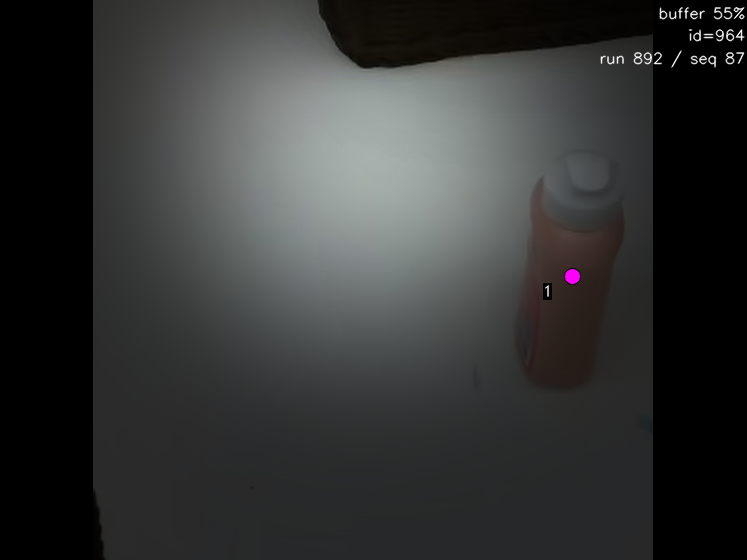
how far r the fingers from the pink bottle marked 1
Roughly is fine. roughly 24 cm
